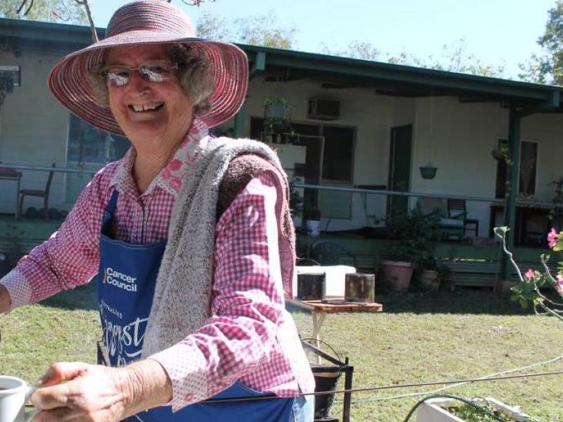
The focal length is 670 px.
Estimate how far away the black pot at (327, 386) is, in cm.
382.4
